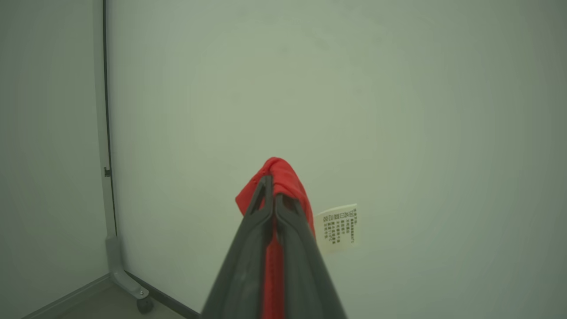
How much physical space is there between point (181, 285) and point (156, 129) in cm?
54.1

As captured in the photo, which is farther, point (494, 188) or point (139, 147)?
point (139, 147)

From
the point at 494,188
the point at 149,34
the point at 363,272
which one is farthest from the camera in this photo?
the point at 149,34

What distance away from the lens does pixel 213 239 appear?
648mm

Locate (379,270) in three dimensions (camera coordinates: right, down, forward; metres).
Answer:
(0.206, 0.200, 0.461)

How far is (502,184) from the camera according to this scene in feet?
1.14

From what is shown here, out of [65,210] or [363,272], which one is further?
[65,210]

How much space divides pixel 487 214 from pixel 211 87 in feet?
2.12

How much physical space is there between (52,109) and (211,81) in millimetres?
508

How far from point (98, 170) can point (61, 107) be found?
227mm

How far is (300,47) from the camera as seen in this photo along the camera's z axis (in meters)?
0.45

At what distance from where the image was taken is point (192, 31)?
1.797 ft

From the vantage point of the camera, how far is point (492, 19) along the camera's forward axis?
31.2 cm

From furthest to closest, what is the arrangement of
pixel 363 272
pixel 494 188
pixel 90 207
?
pixel 90 207
pixel 363 272
pixel 494 188

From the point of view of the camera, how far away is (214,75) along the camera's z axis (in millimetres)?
546

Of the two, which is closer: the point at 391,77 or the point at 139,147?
the point at 391,77

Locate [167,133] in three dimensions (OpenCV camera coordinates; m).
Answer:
(-0.354, -0.133, 0.649)

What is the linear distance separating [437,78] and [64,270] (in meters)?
1.17

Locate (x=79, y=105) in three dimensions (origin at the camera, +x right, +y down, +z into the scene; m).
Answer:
(-0.661, -0.233, 0.671)

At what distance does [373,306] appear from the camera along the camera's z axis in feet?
1.58

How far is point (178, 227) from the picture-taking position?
27.69 inches

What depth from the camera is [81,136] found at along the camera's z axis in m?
0.69

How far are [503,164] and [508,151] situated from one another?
0.02 m
